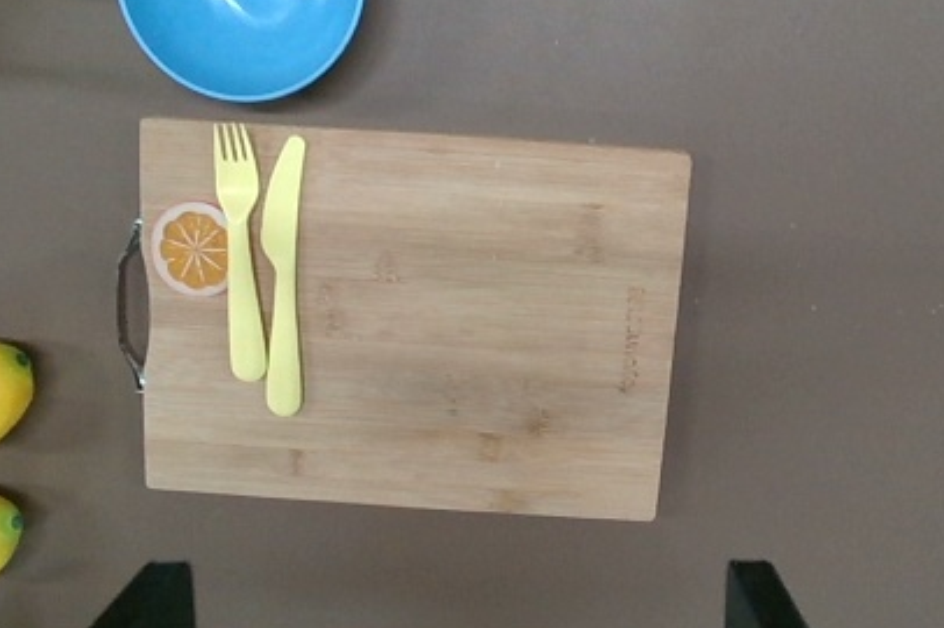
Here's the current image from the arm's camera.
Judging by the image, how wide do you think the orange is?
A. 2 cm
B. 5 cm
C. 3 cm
B.
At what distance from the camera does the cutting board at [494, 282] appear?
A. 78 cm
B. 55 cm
B.
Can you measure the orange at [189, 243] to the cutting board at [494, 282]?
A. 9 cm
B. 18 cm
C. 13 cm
B.
